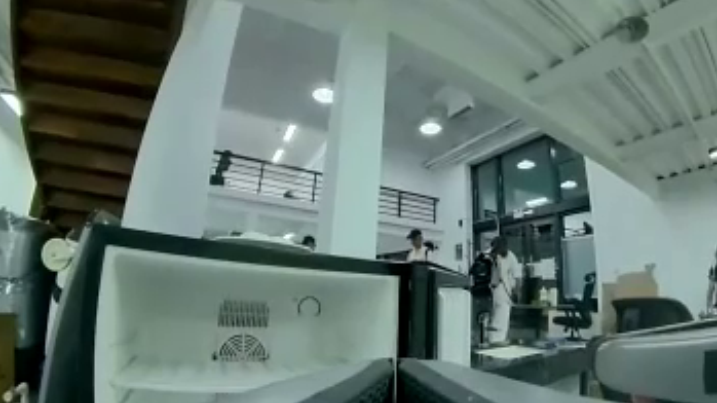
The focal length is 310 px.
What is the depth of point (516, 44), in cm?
201.5
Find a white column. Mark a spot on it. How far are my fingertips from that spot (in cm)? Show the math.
Where the fingertips would meet: at (413, 352), depth ≈ 11.0 cm
White column: at (350, 130), depth ≈ 143.9 cm
Forward = object depth − fingertip depth = 143.9 − 11.0 = 132.9 cm
Right of the fingertips ≈ -20.9 cm
Down from the fingertips ≈ -43.3 cm
Total distance = √(forward² + right² + down²) = √(132.9² + (-20.9)² + (-43.3)²) = 141.3 cm
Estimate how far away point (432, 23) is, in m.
1.886
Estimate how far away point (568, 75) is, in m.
2.054
